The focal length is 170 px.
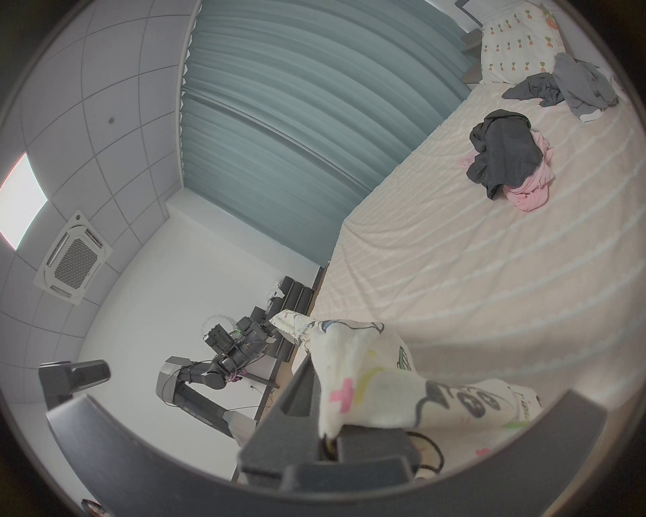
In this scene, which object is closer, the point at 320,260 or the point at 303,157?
the point at 303,157

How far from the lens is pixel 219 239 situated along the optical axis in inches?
99.14

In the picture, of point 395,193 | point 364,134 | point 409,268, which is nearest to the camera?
point 409,268

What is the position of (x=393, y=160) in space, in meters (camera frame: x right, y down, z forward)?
(0.652, -0.900, 1.393)

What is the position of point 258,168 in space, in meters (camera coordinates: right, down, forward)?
(-0.767, -1.075, 1.865)

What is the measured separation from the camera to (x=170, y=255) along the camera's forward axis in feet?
7.375

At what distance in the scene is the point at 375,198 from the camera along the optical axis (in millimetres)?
1257

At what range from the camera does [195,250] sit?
8.085ft

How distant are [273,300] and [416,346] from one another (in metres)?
2.382

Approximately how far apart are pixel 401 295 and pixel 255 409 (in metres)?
2.879

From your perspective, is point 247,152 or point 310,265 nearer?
point 247,152

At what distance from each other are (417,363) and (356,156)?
1657 mm

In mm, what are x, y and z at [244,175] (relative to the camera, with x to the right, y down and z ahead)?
(-995, -1068, 1987)

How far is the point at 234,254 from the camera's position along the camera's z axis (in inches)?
105.18

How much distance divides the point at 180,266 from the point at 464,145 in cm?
340.4

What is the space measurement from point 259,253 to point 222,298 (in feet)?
2.992

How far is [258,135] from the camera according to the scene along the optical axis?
5.037 feet

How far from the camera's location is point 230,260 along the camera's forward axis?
2.670 m

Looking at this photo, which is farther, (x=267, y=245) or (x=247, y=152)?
(x=267, y=245)

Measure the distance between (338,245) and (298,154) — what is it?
1035mm

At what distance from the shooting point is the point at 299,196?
2.028m

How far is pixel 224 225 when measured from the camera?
2564mm

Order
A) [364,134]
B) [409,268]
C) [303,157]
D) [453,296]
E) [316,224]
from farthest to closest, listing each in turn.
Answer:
[316,224], [303,157], [364,134], [409,268], [453,296]
